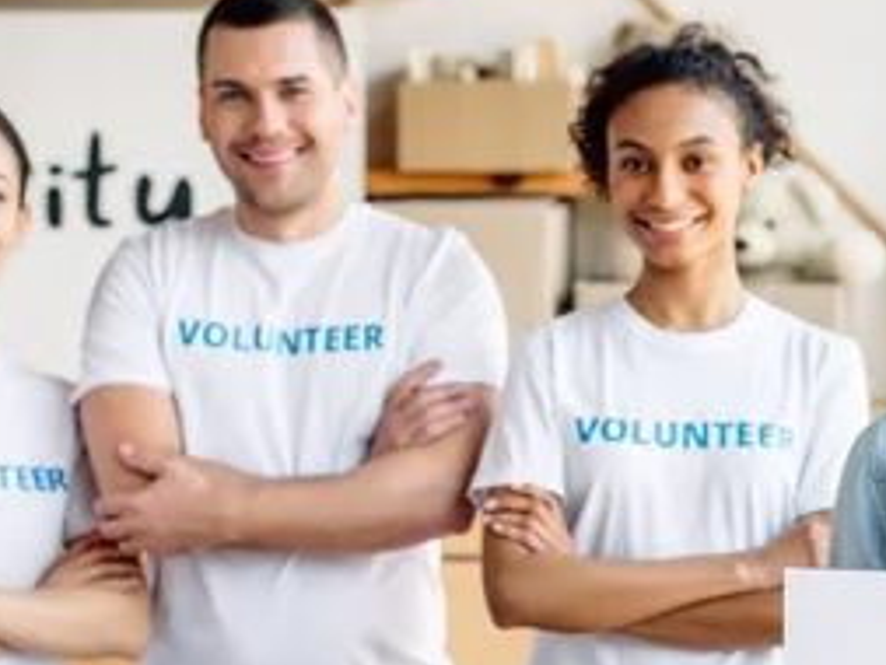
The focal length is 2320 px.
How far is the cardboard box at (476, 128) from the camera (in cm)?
417.6
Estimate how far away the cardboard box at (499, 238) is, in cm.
414.1
